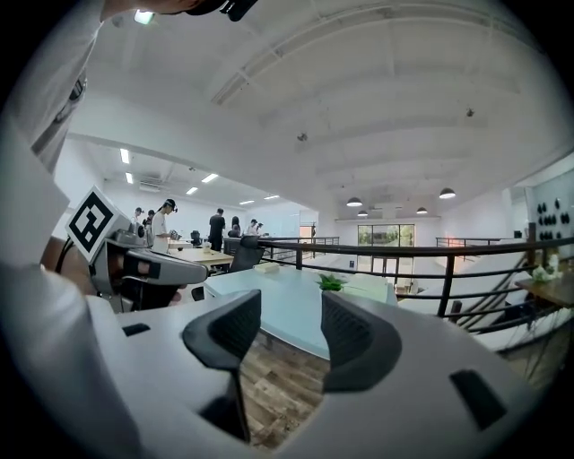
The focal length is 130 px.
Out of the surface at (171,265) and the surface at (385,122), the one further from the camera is the surface at (385,122).
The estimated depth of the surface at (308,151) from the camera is 3.75 metres.
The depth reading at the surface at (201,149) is 1.76 metres.
